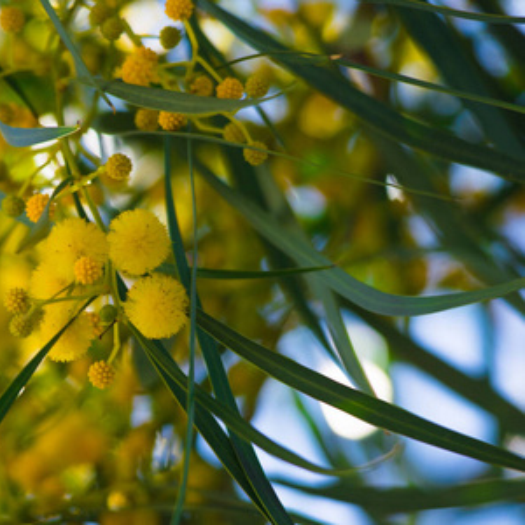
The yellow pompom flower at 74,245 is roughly 1.4 cm across.
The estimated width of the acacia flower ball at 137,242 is 1.3 cm.
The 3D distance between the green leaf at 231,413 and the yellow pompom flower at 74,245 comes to 4.7 cm.
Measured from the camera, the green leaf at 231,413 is 22.1 cm away.
